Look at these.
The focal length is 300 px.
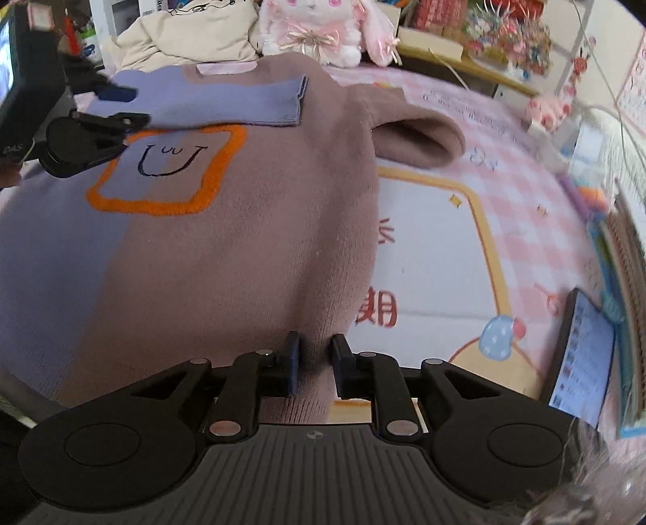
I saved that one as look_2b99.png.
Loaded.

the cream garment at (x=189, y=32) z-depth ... 0.365 m.
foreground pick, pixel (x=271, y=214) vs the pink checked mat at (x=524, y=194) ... Pixel (x=271, y=214).
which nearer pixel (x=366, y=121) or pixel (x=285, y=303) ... Pixel (x=285, y=303).
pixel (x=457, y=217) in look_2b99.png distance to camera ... 0.242 m.
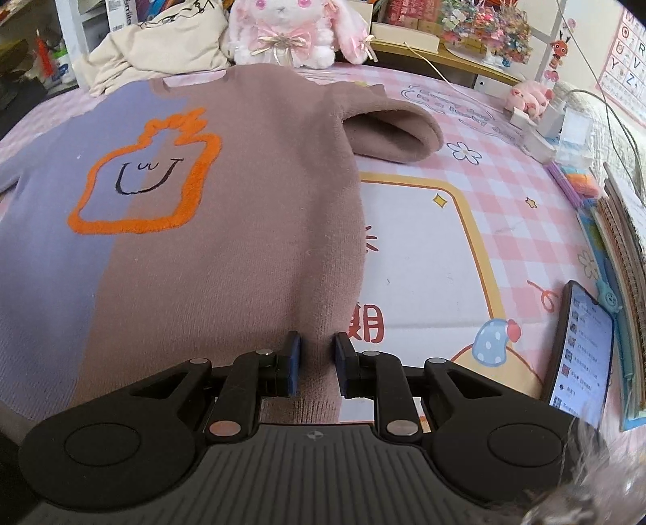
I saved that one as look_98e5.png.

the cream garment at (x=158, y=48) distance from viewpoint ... 0.357 m.
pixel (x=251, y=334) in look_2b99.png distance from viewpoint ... 0.149 m.
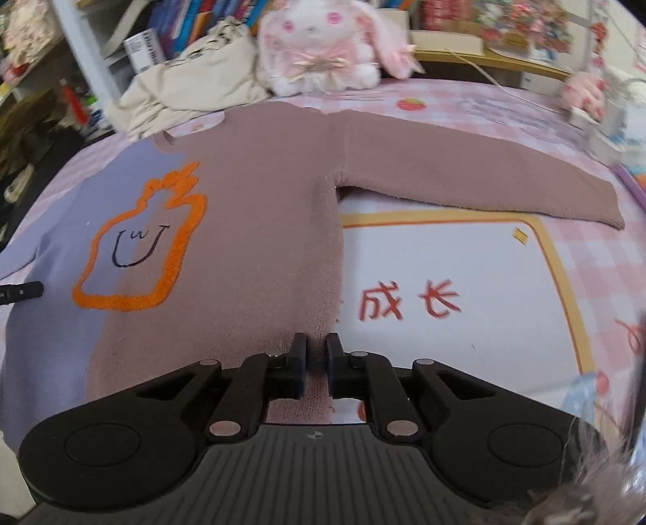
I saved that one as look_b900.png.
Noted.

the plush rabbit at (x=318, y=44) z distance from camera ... 0.310 m.
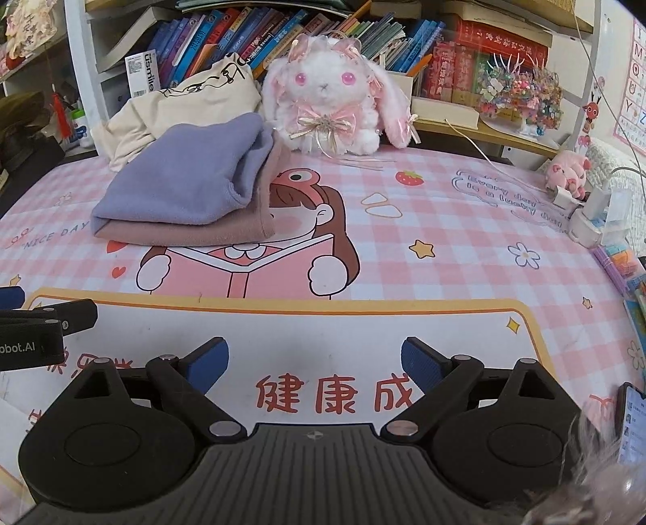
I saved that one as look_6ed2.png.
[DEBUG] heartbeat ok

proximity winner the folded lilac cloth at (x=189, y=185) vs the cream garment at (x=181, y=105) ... The folded lilac cloth.
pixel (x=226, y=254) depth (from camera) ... 0.265 m.
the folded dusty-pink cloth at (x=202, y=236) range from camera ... 0.258 m.
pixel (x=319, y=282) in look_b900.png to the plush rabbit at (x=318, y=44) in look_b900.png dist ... 0.330 m.
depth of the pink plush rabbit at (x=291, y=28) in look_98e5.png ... 0.323 m.
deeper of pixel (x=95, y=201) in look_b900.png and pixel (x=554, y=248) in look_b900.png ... Pixel (x=95, y=201) in look_b900.png.
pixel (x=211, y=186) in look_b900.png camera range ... 0.248 m.
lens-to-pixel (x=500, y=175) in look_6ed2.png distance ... 0.393 m.
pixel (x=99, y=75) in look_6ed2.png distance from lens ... 0.371 m.
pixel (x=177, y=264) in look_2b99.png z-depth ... 0.168 m.
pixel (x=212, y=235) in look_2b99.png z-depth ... 0.180 m.
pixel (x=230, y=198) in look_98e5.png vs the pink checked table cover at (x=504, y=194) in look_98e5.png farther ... The pink checked table cover at (x=504, y=194) in look_98e5.png.
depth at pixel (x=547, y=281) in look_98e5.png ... 0.205 m.
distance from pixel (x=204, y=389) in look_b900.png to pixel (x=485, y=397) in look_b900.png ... 0.073 m.
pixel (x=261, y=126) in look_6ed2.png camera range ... 0.349 m.
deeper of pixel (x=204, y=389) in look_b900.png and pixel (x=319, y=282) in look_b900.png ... Pixel (x=319, y=282) in look_b900.png.
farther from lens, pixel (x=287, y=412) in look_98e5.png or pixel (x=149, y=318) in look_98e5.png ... Pixel (x=149, y=318) in look_98e5.png.
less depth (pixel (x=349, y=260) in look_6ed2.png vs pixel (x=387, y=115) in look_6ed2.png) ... Pixel (x=349, y=260) in look_6ed2.png.
